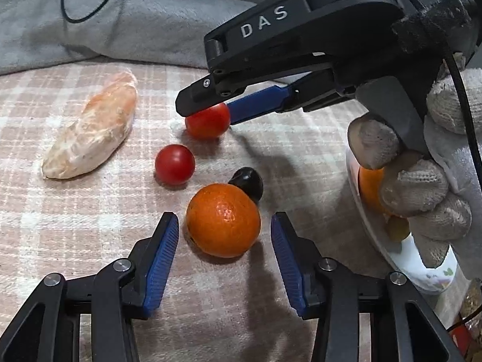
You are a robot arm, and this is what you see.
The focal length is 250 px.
> 10 mm: is the smaller cherry tomato at (175, 160) wider than that?
Yes.
> Seen from the camera, which is farther off, the smaller cherry tomato at (175, 160) or the pink plaid cloth at (224, 340)?
smaller cherry tomato
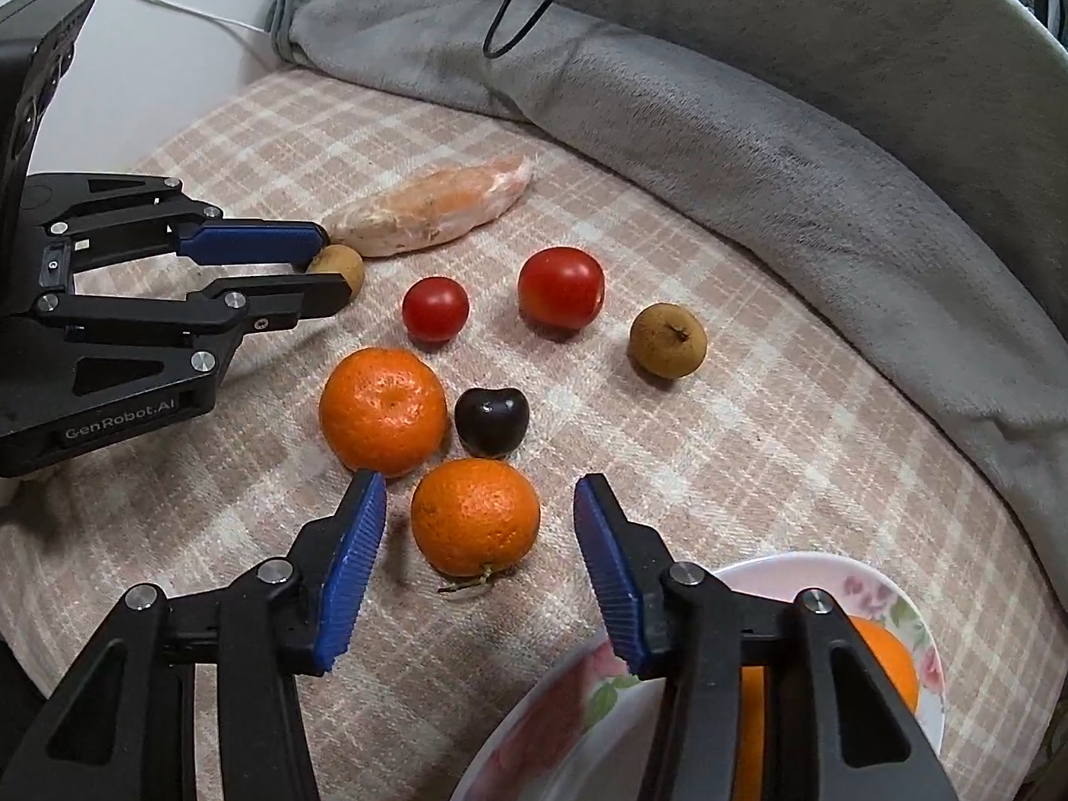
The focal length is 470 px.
> 60 mm: is the large orange at (380, 400) wider than that?
No.
